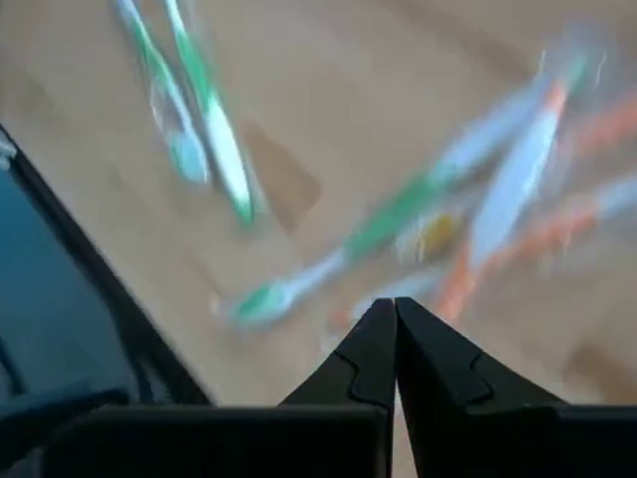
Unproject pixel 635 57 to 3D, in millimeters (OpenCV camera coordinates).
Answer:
(115, -66, 144)

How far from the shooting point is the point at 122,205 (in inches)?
11.21

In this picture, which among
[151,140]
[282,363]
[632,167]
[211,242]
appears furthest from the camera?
[151,140]

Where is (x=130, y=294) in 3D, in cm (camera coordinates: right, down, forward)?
(-11.6, 3.4, 27.8)

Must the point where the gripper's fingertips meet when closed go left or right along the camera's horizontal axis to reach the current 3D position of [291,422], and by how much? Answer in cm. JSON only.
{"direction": "left", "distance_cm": 2.3}

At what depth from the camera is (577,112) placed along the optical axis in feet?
0.503

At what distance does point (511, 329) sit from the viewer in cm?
16.3

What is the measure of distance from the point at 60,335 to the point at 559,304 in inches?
12.38

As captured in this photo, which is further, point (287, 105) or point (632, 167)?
point (287, 105)

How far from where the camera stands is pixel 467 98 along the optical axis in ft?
0.575

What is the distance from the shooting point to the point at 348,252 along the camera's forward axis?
0.201m

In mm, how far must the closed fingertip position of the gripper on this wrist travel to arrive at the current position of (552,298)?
84

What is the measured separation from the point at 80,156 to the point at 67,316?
4.35 inches

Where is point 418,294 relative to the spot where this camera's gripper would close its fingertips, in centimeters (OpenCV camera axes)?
(2.3, 0.5, 7.5)

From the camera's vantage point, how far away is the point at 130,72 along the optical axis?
0.286 m

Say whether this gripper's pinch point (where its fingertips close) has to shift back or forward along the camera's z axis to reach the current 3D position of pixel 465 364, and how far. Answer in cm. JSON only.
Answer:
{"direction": "back", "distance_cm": 4.1}

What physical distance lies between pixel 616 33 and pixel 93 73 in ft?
1.011

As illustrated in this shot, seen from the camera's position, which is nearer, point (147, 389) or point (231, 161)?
point (231, 161)

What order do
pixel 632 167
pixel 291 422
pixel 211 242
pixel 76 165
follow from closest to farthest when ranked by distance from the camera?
pixel 291 422
pixel 632 167
pixel 211 242
pixel 76 165

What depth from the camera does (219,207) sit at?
243mm

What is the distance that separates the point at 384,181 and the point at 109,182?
0.193m

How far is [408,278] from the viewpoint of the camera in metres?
0.185

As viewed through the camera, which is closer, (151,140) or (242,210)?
(242,210)

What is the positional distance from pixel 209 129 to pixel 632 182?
206 millimetres

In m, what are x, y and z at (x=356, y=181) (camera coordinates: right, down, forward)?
(0.018, -0.027, 0.201)

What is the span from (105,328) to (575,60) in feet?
0.975

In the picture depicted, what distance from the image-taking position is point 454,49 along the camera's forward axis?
179 mm
